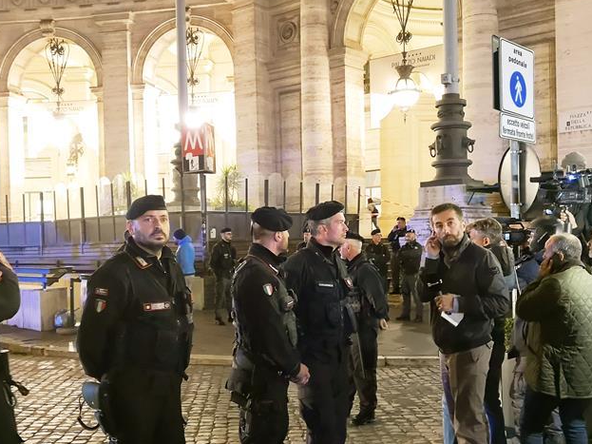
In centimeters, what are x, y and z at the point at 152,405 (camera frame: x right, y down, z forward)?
(-76, 98, 372)

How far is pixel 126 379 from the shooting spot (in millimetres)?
3688

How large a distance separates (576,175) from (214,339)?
6.99 m

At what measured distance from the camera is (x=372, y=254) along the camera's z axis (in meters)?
14.3

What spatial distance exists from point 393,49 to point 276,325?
2793cm

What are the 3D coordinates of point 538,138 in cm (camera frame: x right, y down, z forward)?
(624, -215, 1783)

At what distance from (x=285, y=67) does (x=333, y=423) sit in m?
20.4

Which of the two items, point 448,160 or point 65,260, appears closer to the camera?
point 448,160

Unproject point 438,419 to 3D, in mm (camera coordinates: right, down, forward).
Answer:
(1393, 1932, 6708)

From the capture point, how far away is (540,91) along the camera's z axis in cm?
1782

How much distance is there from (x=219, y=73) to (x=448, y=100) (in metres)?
24.3

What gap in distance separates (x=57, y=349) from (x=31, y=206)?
2056 cm

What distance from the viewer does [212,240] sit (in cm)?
1798

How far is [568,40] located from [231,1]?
12.0 meters

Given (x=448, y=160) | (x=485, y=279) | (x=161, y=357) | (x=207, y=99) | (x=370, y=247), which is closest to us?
(x=161, y=357)

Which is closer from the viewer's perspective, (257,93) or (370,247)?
(370,247)

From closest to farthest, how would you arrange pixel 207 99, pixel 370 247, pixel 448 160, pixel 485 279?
pixel 485 279
pixel 448 160
pixel 370 247
pixel 207 99

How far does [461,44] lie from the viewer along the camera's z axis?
1913cm

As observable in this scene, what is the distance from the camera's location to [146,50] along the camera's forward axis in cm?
2652

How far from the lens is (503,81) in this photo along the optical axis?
18.3 ft

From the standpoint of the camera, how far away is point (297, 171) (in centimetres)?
2324

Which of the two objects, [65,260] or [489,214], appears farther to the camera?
[65,260]

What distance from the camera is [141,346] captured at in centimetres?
372
